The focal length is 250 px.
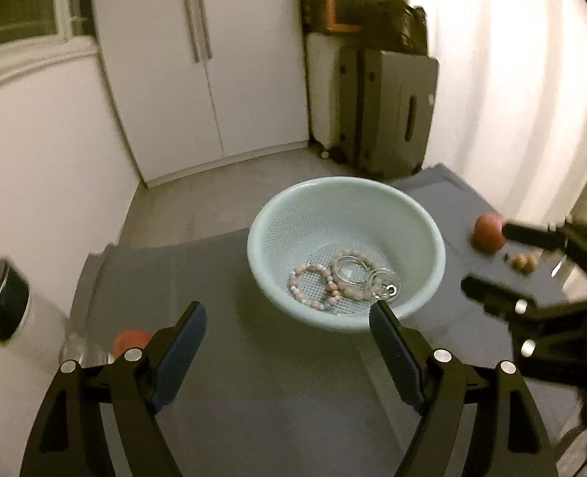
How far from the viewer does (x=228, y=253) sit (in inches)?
12.33

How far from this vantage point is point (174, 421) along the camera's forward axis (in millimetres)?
167

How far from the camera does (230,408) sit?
0.589ft

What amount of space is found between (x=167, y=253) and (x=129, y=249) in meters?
0.08

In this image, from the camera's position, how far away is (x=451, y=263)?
10.75 inches

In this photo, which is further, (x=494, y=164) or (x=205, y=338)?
(x=494, y=164)

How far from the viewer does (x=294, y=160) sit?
133.8 cm

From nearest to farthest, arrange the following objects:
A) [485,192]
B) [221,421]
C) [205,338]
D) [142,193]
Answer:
[221,421] → [205,338] → [485,192] → [142,193]

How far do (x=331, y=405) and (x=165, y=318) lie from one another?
0.20 meters

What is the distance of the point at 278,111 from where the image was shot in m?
1.22

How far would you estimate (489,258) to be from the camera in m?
0.27

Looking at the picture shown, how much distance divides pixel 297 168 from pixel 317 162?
0.12 meters

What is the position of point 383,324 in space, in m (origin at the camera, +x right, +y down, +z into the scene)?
(0.035, 0.034, 0.090)

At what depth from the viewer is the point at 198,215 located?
3.493 feet

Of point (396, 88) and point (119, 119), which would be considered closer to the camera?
point (396, 88)

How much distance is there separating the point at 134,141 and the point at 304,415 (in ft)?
4.58

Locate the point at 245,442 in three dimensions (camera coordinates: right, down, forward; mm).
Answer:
(-40, 170, 157)

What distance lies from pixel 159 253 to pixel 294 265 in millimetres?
196

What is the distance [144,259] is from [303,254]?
0.747 feet

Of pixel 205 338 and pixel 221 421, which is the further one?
pixel 205 338

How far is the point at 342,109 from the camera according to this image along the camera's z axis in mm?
1041

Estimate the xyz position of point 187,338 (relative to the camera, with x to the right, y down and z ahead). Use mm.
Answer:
(-40, 38, 85)

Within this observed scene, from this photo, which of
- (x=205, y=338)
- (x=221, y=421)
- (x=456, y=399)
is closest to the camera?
(x=456, y=399)
